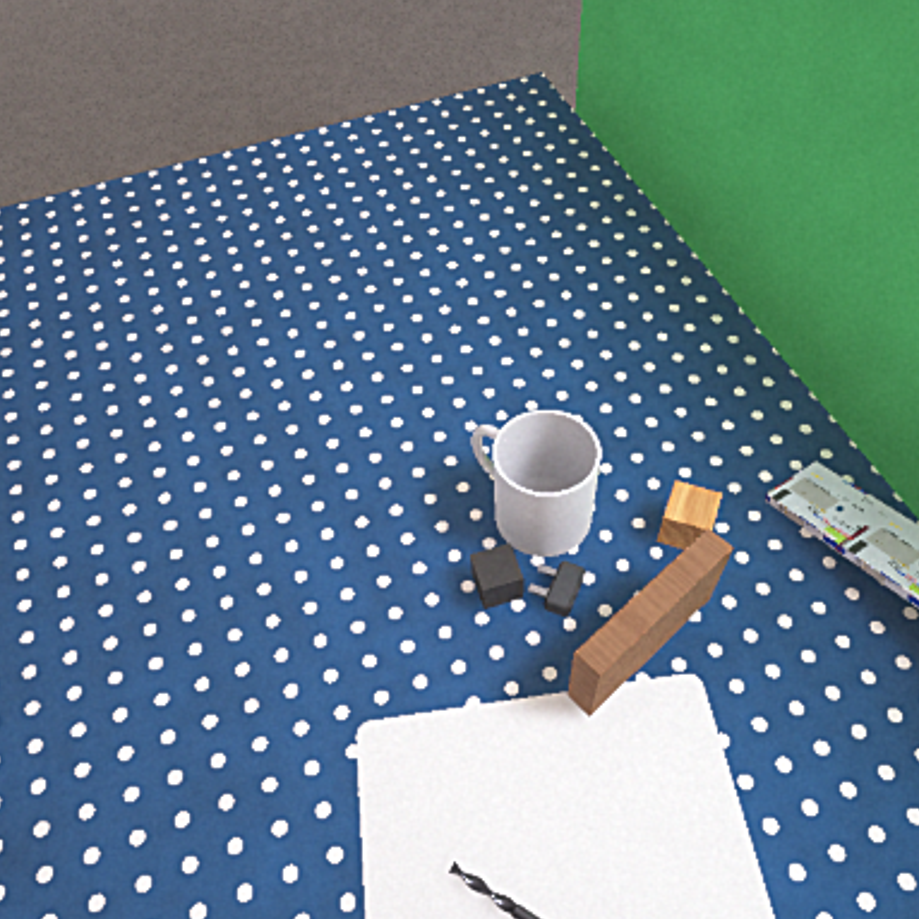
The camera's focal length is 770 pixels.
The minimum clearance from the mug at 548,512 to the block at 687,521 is 2.5 inches.
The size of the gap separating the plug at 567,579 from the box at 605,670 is 1.9 inches.
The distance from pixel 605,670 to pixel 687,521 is 7.3 inches.
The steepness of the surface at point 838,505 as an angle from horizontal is 14 deg.
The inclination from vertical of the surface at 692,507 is 90 deg.
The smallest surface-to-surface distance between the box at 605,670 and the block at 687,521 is 1.2 inches.
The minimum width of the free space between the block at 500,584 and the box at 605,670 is 3.5 inches.
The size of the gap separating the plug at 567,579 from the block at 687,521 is 3.1 inches.
